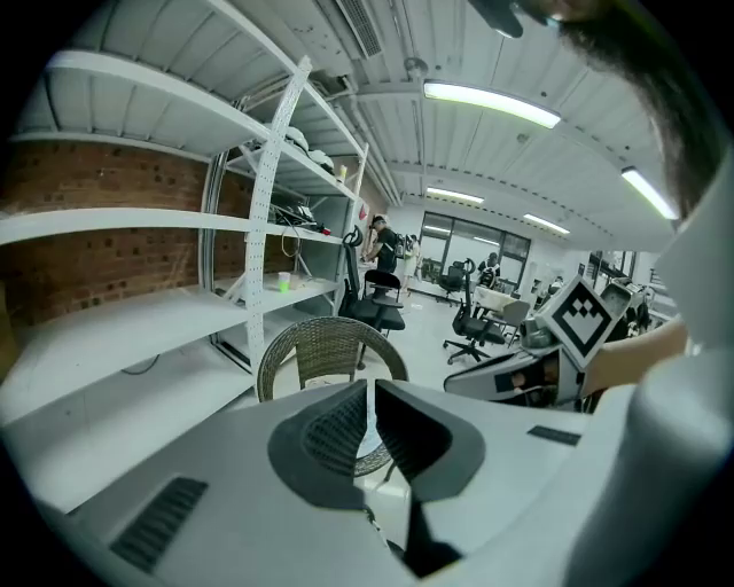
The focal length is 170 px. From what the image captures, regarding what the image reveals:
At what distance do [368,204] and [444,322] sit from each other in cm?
288.6

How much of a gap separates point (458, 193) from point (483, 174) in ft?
2.048

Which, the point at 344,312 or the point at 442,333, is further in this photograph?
the point at 442,333

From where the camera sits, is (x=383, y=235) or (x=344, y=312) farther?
(x=383, y=235)

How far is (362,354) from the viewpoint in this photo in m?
1.512

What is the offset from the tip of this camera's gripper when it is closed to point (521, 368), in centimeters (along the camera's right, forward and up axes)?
(13.6, 1.3, -1.5)

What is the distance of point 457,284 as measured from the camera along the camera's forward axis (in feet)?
14.161

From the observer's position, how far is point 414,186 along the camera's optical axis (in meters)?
3.977

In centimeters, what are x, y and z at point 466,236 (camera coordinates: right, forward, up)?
(285.2, 444.0, 170.3)

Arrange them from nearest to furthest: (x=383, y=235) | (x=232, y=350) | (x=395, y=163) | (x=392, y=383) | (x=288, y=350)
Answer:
(x=392, y=383) < (x=288, y=350) < (x=232, y=350) < (x=383, y=235) < (x=395, y=163)

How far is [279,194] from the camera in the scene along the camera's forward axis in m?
0.961

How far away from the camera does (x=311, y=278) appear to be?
1613mm

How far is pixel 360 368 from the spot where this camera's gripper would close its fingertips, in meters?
1.431

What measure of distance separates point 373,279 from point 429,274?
357.1 centimetres

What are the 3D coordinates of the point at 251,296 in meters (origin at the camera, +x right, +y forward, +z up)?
(-0.555, 0.744, -0.003)

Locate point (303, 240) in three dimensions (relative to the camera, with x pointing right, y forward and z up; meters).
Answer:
(-0.693, 1.772, 0.607)

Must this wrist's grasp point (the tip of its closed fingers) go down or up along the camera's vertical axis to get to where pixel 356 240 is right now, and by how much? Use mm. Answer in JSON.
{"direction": "up", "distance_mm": 479}

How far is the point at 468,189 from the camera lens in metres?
3.146

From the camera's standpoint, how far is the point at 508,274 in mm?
4246

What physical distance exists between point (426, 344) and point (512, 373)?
6.969ft

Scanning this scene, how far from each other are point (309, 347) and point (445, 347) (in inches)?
75.63

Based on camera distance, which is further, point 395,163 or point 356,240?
point 395,163

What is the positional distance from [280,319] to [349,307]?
2.415 ft

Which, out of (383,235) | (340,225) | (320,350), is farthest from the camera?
(383,235)

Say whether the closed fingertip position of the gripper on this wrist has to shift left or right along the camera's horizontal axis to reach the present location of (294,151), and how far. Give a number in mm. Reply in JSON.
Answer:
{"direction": "left", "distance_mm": 384}

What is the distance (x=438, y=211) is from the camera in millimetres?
4513

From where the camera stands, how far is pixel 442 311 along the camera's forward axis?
12.208ft
